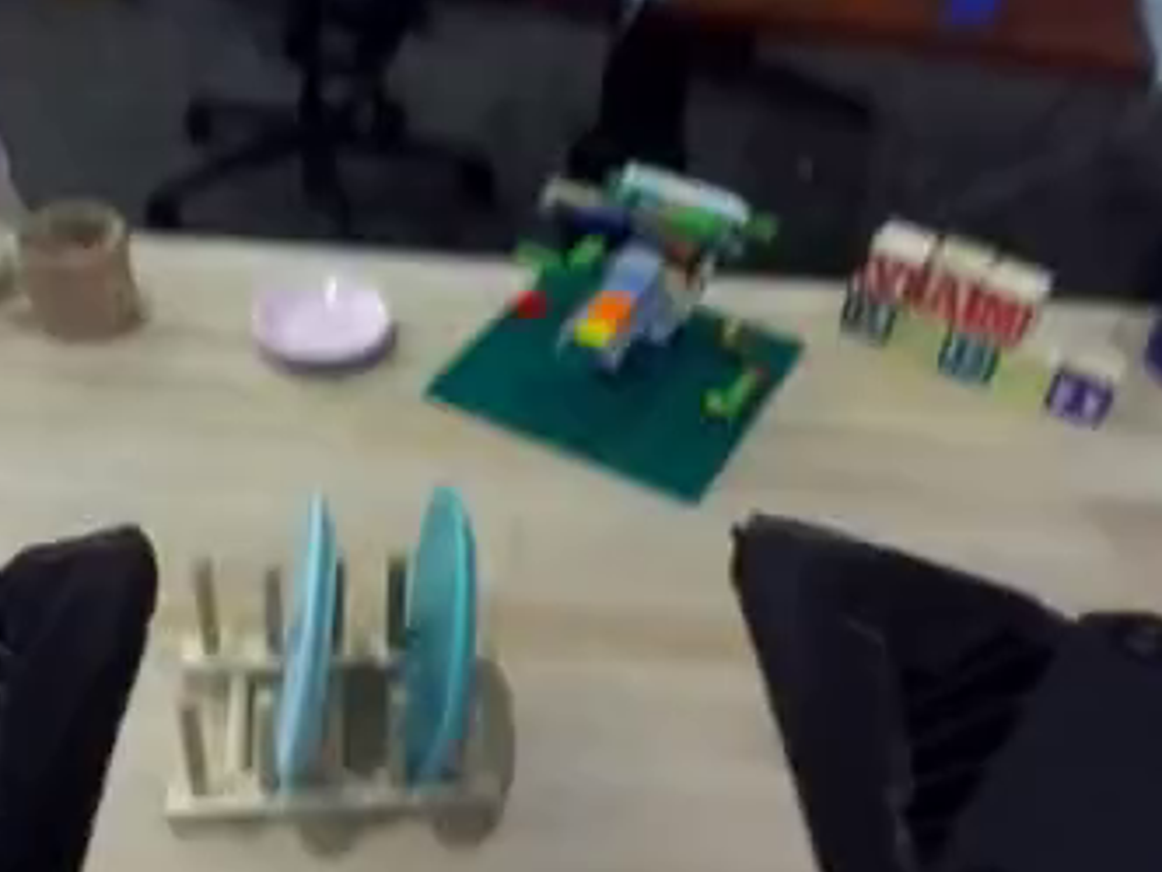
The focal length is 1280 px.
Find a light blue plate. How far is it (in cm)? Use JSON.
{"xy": [439, 590], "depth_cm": 47.1}
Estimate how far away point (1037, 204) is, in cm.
251.2
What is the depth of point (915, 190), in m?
2.546
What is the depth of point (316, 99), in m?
2.333
